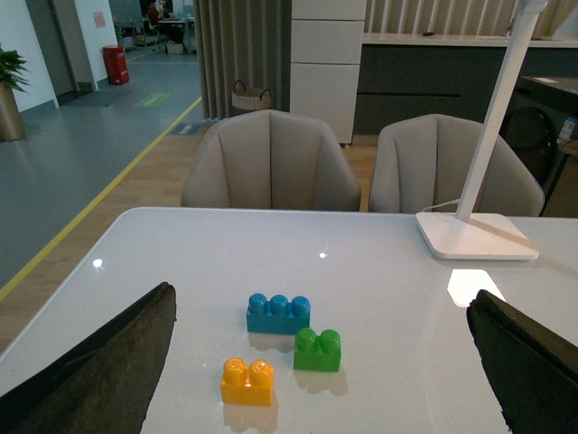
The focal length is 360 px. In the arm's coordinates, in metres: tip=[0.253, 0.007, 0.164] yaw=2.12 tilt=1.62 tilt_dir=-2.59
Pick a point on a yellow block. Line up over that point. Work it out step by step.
Yellow block: pixel (246, 381)
Where the gripper would land: below the picture
Gap right in the picture ≈ -0.052 m
Gap up in the picture ≈ 0.212 m
Picture right, in the arm's axes = (cos(yaw), sin(yaw)) = (cos(2.12), sin(2.12)) = (-0.522, 0.853)
Picture up, in the arm's axes = (-sin(yaw), cos(yaw)) = (-0.853, -0.522)
Move = gap right * picture right + gap up * picture up = -0.052 * (-0.522, 0.853) + 0.212 * (-0.853, -0.522) = (-0.154, -0.155) m
Goal = tip + move = (0.253, 0.007) + (-0.154, -0.155) = (0.099, -0.148) m
Length of the move = sqrt((-0.154)^2 + (-0.155)^2) = 0.218 m
Lined up already (within 0.02 m)? 0.218 >= 0.02, so no
